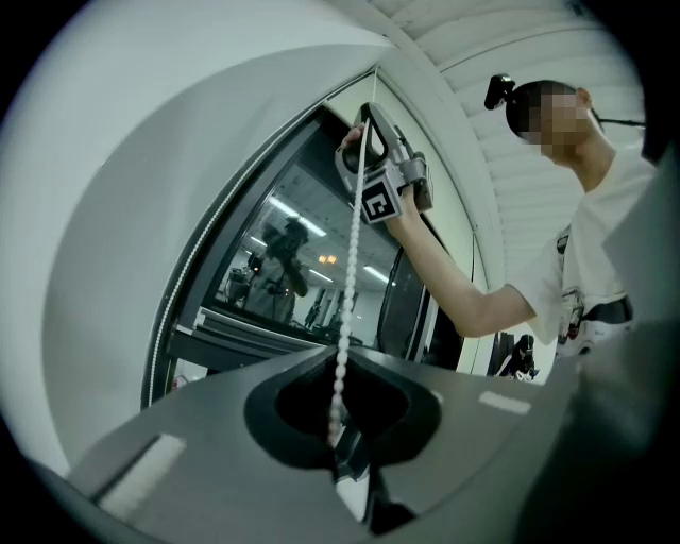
Query: Point <415, 277> — depth in meters?
Result: Roughly 0.704 m.
Query: How far off is point <255, 203> from point <415, 277> in meters?
Result: Approximately 0.692 m.
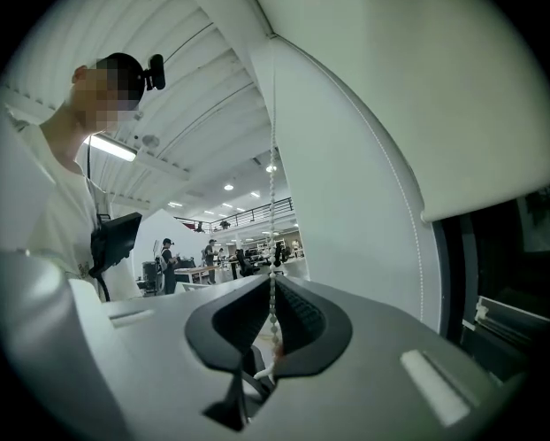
Query: Point <160, 181> — depth in meters?
Result: Roughly 2.059 m.
Query: How far off is point <164, 125> from point <210, 333> in meters?
Result: Approximately 2.029 m.
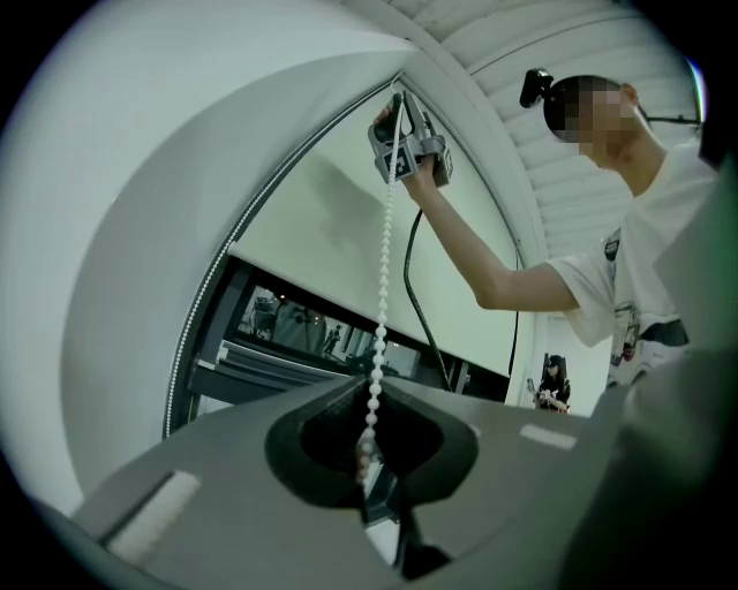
Query: Point <364, 277> — depth in meters?
Result: Roughly 0.335 m.
Query: How far off is point <364, 277> from point <520, 319> in meters?
Result: Approximately 1.595 m.
